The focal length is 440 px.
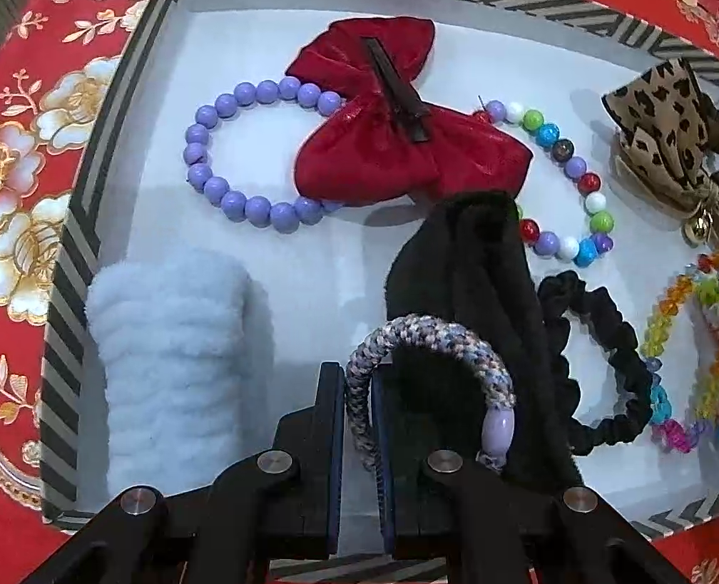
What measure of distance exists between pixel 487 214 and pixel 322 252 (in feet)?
0.21

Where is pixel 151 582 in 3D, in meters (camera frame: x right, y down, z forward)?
(-0.033, 0.046, 0.053)

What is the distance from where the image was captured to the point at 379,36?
159mm

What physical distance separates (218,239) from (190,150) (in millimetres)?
37

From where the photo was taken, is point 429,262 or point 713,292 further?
point 713,292

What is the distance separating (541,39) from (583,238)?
0.11 m

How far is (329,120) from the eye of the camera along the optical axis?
0.15 meters

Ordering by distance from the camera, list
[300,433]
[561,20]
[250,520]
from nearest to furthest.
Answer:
[250,520], [300,433], [561,20]

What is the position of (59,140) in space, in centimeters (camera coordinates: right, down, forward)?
(-13.6, -6.8, 15.7)

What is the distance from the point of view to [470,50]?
180mm

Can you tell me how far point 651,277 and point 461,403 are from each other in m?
0.13

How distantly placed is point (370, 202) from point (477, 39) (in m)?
0.11

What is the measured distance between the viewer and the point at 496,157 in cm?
14.4

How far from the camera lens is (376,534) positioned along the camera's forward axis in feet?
0.44

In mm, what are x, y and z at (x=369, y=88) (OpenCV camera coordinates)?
(4, -75, 150)

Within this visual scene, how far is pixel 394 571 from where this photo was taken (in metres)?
0.10

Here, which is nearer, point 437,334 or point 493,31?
point 437,334

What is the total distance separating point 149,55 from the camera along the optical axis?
14.5 centimetres

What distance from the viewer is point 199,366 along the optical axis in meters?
0.11

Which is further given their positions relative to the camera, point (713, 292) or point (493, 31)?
point (493, 31)

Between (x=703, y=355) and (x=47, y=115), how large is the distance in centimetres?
33.0

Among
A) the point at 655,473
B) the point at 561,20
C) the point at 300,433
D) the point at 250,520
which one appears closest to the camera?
the point at 250,520

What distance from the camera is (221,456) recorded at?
0.345 ft
